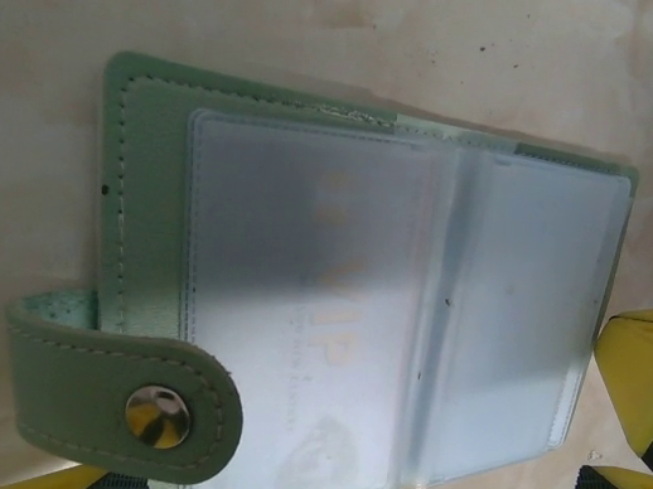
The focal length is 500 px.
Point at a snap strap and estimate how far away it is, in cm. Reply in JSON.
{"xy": [127, 403], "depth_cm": 6.9}
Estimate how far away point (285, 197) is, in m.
0.105
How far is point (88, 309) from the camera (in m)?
0.092
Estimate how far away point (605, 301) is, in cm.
17.8
